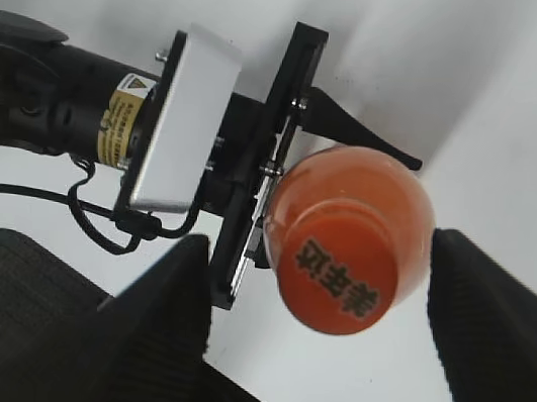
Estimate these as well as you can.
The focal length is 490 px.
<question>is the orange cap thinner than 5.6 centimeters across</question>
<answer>yes</answer>
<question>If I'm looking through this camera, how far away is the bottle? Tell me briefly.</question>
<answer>The camera sees the bottle at a depth of 11.7 centimeters.</answer>
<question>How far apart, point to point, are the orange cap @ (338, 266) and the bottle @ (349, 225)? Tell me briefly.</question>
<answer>As the crow flies, the orange cap @ (338, 266) to the bottle @ (349, 225) is 1.0 centimeters.</answer>
